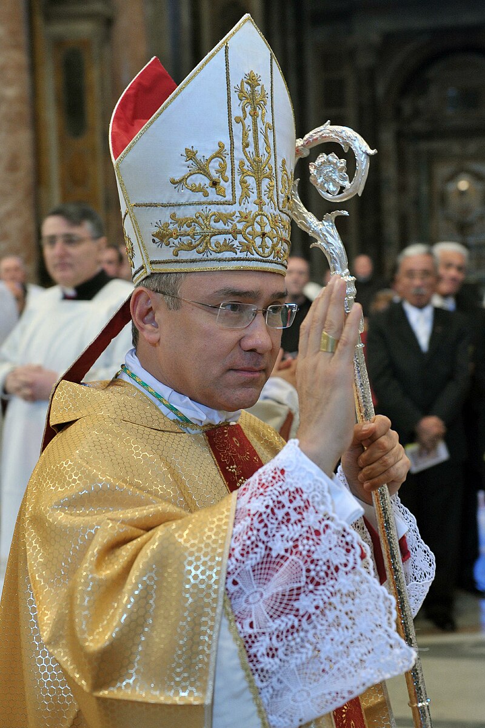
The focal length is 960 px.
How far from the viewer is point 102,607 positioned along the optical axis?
1.48 meters

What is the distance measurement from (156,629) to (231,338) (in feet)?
1.81

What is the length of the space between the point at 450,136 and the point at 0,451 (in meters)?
11.7

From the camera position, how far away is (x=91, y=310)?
15.8 ft

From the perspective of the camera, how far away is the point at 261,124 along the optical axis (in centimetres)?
188

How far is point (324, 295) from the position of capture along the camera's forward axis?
157cm

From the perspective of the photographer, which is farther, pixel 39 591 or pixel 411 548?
pixel 411 548

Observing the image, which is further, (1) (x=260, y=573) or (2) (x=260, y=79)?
(2) (x=260, y=79)

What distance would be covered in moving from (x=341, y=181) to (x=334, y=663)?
0.99 m

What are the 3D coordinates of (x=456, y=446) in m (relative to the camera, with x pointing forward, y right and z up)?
(5.51, 1.23, -0.47)

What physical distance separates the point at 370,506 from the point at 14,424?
3.07 m

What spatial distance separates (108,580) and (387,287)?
26.5ft

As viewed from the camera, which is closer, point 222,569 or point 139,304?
point 222,569

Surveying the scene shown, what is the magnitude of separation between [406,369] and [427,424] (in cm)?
35

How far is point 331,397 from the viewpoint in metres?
1.52

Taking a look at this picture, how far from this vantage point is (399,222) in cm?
1539

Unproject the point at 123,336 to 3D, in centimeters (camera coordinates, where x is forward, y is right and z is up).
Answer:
(447, -55, 13)

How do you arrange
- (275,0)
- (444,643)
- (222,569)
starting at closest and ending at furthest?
(222,569) < (444,643) < (275,0)

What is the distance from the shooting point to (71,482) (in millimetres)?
1632

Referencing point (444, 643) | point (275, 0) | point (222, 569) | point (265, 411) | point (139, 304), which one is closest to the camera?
point (222, 569)

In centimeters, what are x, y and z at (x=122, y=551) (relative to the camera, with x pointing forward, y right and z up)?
(152, -19, -30)

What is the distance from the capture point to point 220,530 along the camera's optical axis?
150cm

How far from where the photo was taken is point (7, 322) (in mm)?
5801
